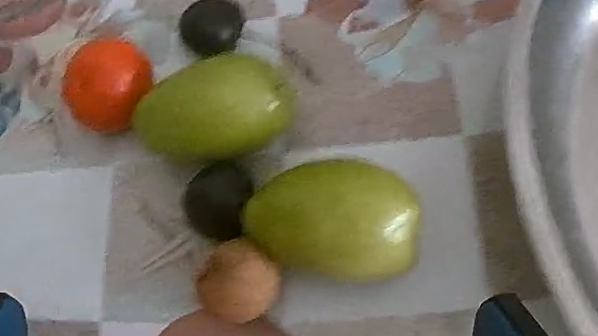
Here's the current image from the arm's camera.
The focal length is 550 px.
Toward which side of the frame must the dark plum at pixel (217, 200) be moved to get to the green fruit at pixel (335, 218)? Say left or right. right
In camera terms, the target is the brown nut-like fruit at pixel (240, 281): what left/right, up/down and forward/back move should the green fruit at pixel (335, 218) make to get there? Use centimetres. Use signs: + is left and up and forward. [+2.7, -2.0, +0.8]
Which way, up or down in the image, would the dark plum at pixel (217, 200) have to slide to end up at the brown nut-like fruit at pixel (240, 281)? down
Is the brown nut-like fruit at pixel (240, 281) skinnier than 4.1 centimeters? Answer yes or no. Yes.
